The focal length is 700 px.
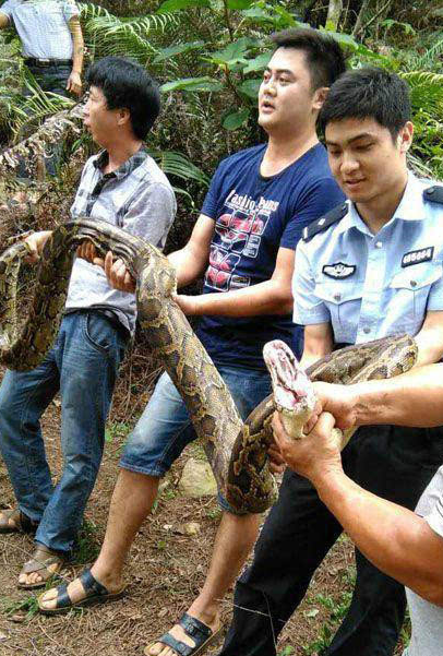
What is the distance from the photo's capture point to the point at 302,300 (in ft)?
10.2

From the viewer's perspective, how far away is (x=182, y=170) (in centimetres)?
633

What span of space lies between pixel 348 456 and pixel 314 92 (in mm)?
2044

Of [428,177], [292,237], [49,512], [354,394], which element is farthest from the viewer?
[428,177]

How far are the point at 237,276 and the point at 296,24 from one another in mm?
2869

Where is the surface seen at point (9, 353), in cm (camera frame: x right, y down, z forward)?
(-138, 16, 459)

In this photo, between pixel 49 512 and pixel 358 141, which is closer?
pixel 358 141

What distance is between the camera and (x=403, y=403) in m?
2.19

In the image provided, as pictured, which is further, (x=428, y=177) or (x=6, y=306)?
(x=428, y=177)

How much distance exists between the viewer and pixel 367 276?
291 centimetres

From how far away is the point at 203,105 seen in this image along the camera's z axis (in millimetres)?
6919

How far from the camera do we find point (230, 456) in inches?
126

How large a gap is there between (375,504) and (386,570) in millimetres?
149

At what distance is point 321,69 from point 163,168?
2699 mm

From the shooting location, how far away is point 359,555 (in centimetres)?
297

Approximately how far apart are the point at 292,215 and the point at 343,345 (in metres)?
0.86

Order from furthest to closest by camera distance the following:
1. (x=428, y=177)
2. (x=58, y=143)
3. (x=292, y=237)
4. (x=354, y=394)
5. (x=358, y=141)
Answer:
1. (x=58, y=143)
2. (x=428, y=177)
3. (x=292, y=237)
4. (x=358, y=141)
5. (x=354, y=394)

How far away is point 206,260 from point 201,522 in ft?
6.75

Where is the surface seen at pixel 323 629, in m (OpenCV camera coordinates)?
(0.54, 1.59, 3.68)

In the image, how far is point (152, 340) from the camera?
372cm

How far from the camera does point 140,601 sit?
13.8 ft

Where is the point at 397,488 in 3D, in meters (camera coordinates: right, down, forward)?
(0.70, 0.64, 2.78)

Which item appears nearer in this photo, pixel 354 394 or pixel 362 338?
pixel 354 394
